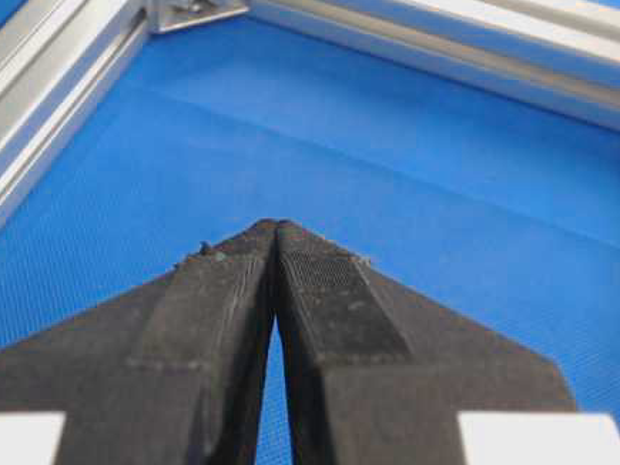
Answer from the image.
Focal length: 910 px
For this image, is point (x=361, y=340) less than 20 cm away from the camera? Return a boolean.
True

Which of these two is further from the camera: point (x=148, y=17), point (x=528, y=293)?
point (x=148, y=17)

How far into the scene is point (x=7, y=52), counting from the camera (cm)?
29.2

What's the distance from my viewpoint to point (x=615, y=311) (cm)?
27.0

